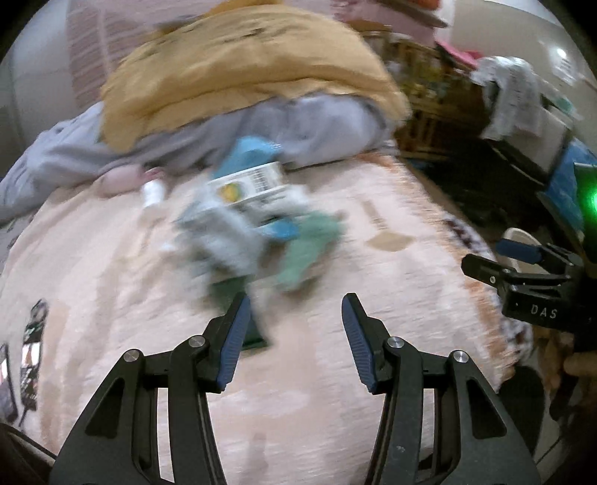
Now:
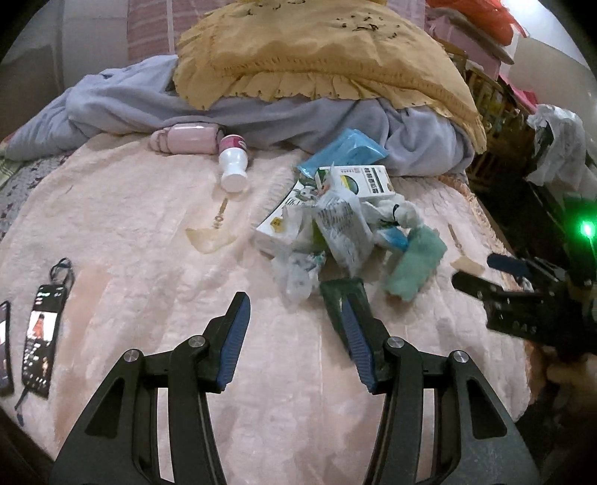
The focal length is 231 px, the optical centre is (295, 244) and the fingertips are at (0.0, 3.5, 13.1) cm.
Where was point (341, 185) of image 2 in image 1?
[210, 195]
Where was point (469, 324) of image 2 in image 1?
[387, 303]
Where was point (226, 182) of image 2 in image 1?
[145, 213]
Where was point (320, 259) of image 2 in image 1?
[210, 263]
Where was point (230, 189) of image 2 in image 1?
[150, 218]
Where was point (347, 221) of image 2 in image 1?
[218, 225]
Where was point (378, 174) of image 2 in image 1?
[268, 172]
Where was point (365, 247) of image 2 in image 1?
[251, 244]
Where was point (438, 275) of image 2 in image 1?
[344, 258]
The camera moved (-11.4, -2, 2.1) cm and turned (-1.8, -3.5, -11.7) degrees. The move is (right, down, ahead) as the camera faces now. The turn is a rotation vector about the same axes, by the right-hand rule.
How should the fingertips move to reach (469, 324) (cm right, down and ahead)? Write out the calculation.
In image 1: (387, 303)
Lens distortion: too large to triangulate
Depth by eye: about 21.6 cm
Right of the camera: about 22.0 cm
Down from the camera: about 10.2 cm
Offset = (right, down, depth) - fingertips = (22.0, 10.2, 21.6) - (0.0, 3.5, 13.1) = (22.0, 6.7, 8.5) cm
Between the fingers? no
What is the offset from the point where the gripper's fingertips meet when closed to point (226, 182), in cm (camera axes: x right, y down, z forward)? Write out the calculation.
In image 1: (145, 213)
Lens distortion: too large to triangulate
Depth by eye: about 31.9 cm
Right of the camera: about -10.0 cm
Down from the camera: about -9.0 cm
Offset = (right, down, depth) - fingertips = (-10.0, -9.0, 31.9) - (0.0, 3.5, 13.1) = (-10.0, -12.5, 18.8) cm
Between the fingers? no
